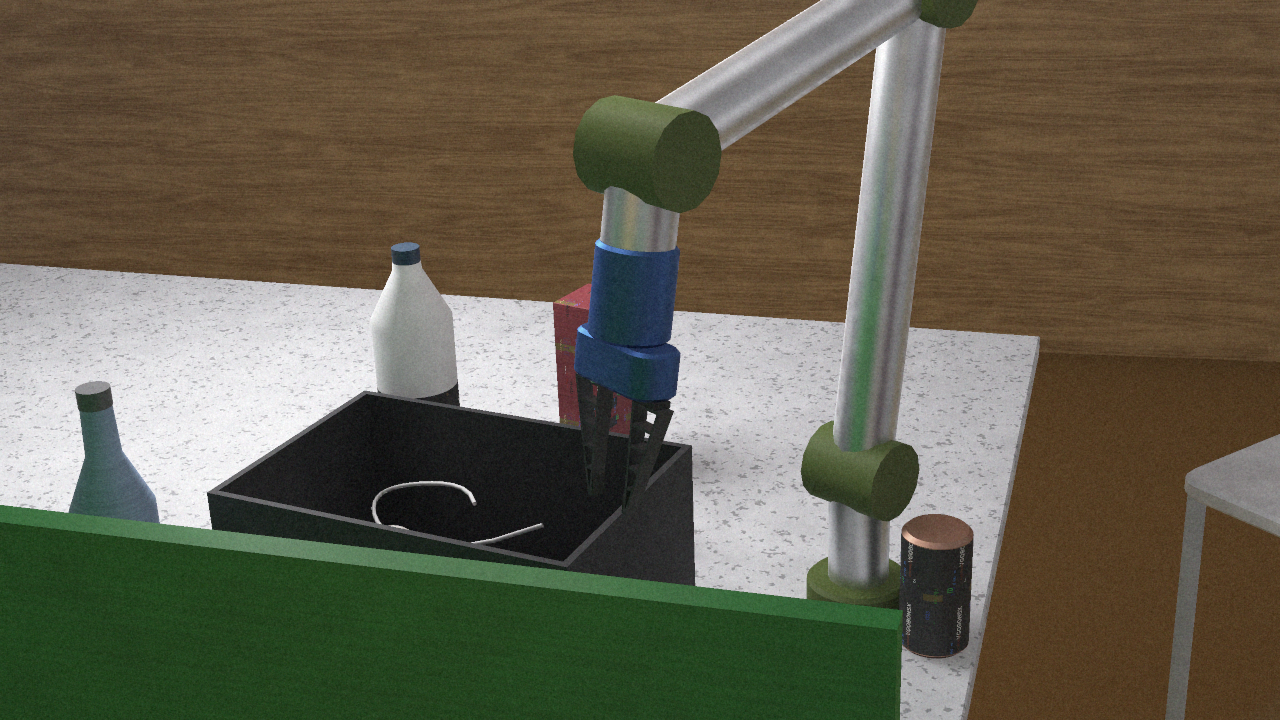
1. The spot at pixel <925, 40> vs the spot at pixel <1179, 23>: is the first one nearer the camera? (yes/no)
yes
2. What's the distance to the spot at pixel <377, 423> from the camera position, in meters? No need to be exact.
1.8
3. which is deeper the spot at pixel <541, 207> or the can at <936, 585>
spot at pixel <541, 207>
